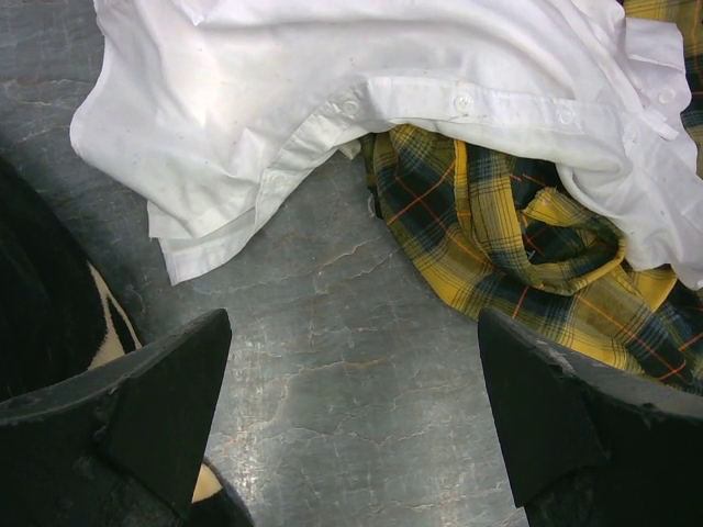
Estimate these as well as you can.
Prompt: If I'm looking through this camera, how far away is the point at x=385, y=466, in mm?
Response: 349 mm

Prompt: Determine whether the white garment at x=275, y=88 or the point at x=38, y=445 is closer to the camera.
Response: The point at x=38, y=445

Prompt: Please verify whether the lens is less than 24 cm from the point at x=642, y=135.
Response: No

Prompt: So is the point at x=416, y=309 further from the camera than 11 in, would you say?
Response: Yes

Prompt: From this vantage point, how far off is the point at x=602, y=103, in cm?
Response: 31.6 cm

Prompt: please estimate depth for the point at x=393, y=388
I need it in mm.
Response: 360 mm

